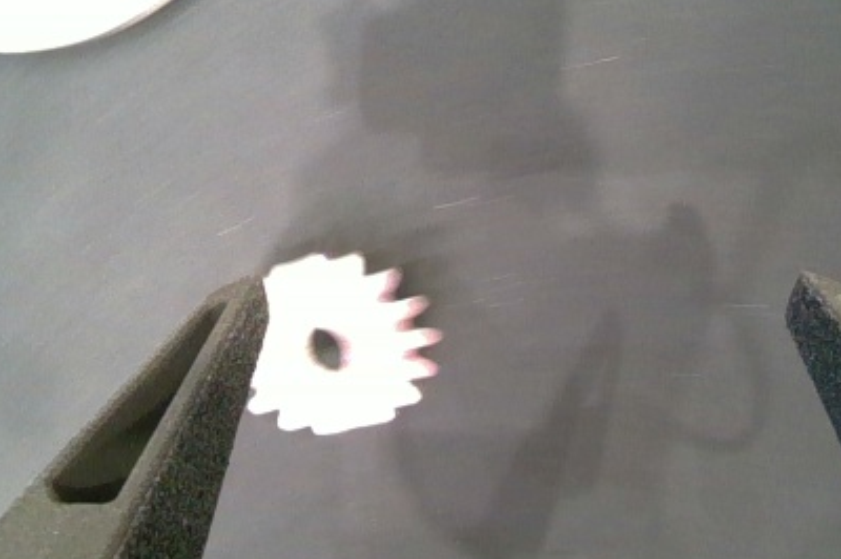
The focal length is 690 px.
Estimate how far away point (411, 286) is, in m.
0.202
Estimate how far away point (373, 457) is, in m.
0.227
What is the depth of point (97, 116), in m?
0.184
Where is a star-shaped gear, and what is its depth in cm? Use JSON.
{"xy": [343, 343], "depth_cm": 17.8}
